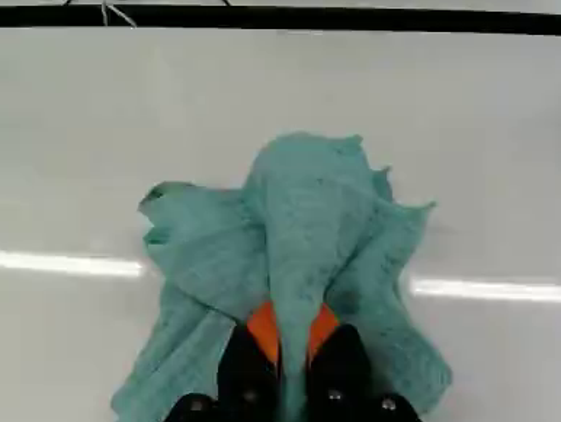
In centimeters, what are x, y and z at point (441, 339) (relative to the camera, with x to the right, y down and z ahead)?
(9.6, 7.7, 19.7)

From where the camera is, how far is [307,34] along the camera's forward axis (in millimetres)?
358

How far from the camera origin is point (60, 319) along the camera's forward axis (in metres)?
0.210

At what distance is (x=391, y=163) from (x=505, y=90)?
0.135 metres

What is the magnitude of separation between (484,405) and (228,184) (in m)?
0.216

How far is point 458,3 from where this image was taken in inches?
14.62

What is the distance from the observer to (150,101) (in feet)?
1.025

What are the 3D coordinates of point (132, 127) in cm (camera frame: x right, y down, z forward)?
(-12.0, -6.6, 29.6)

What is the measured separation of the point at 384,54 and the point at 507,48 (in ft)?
0.387

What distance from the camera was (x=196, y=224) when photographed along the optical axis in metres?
0.195

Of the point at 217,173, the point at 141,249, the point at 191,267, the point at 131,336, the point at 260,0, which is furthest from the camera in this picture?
the point at 260,0

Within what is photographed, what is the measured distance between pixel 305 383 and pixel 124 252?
16.7cm

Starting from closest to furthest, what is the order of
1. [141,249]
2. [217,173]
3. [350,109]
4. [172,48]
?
[141,249] < [217,173] < [350,109] < [172,48]

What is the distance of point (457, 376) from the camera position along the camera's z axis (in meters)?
0.185

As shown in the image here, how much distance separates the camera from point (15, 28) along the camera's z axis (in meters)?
0.377

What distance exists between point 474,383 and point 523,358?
0.035m

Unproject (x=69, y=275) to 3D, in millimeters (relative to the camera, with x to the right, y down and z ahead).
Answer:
(-138, 43, 226)

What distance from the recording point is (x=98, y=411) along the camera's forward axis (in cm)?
18.0

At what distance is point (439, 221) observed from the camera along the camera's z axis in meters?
0.241

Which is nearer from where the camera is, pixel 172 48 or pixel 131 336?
pixel 131 336

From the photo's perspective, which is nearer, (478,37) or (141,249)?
(141,249)

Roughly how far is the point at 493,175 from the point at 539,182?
0.034 metres

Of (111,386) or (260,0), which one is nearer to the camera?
(111,386)
